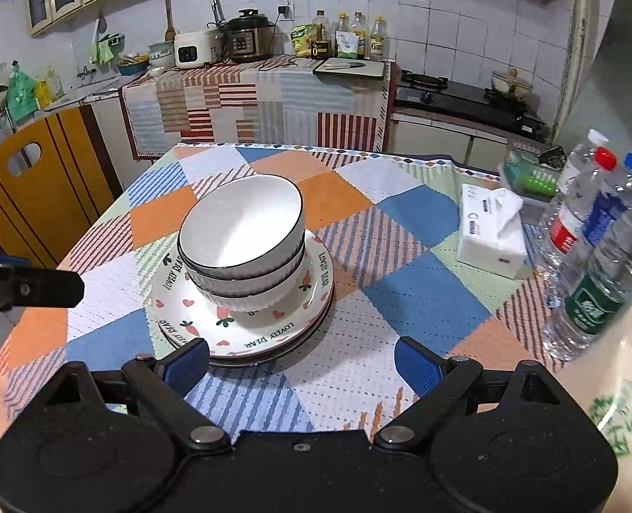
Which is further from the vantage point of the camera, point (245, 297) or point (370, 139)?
point (370, 139)

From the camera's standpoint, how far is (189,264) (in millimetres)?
259

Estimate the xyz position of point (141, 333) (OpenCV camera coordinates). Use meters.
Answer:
(-0.205, 0.089, 0.333)

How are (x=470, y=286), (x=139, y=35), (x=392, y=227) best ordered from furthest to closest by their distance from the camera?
(x=139, y=35) → (x=392, y=227) → (x=470, y=286)

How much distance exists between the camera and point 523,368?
8.1 centimetres

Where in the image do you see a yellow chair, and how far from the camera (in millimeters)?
[34, 186], 487 millimeters

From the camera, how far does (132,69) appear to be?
142.3cm

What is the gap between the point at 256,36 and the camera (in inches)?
49.43

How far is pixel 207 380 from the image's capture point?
0.972ft

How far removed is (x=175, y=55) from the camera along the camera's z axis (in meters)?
1.319

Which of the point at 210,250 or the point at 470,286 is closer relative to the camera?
the point at 210,250

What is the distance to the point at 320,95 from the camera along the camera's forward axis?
3.960ft

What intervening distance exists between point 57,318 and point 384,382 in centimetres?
43.3

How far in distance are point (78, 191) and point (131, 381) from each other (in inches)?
29.77

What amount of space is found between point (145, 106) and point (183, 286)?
1482 mm

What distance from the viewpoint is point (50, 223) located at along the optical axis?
0.538 m

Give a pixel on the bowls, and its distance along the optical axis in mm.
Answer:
(243, 238), 271 mm

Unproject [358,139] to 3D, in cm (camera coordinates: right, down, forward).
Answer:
(18.5, -50.1, 130.5)

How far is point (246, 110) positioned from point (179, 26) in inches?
32.91
